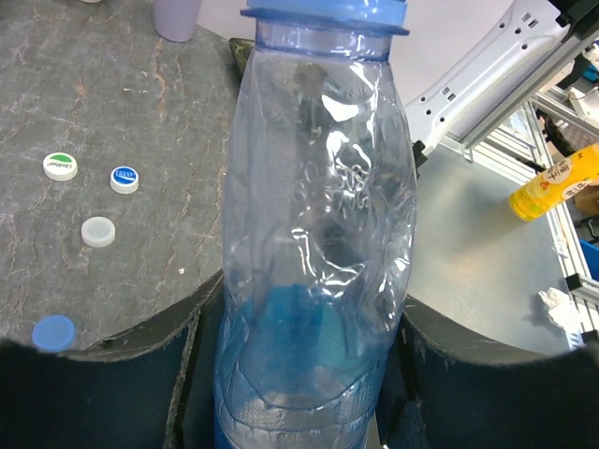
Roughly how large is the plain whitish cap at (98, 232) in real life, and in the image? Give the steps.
Physical span ≈ 3.3 cm
Edges: (98, 217), (98, 247)
Span in the image = 247 - 217 = 30 px
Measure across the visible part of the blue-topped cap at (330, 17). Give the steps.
Physical span ≈ 3.0 cm
Edges: (256, 17), (404, 17)
Span in the image = 404 - 256 = 148 px
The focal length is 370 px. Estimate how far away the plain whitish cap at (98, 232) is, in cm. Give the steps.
Distance = focal length × physical span / span in the image = 370 × 3.3 / 30 = 40.7 cm
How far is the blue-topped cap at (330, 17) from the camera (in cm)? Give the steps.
Distance = focal length × physical span / span in the image = 370 × 3.0 / 148 = 7.5 cm
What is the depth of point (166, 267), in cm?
40.6
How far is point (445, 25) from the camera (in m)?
0.645
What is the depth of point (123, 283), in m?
0.379
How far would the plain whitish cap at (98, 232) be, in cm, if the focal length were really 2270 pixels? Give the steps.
Distance = focal length × physical span / span in the image = 2270 × 3.3 / 30 = 249.7 cm
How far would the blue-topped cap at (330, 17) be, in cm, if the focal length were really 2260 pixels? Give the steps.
Distance = focal length × physical span / span in the image = 2260 × 3.0 / 148 = 45.8 cm
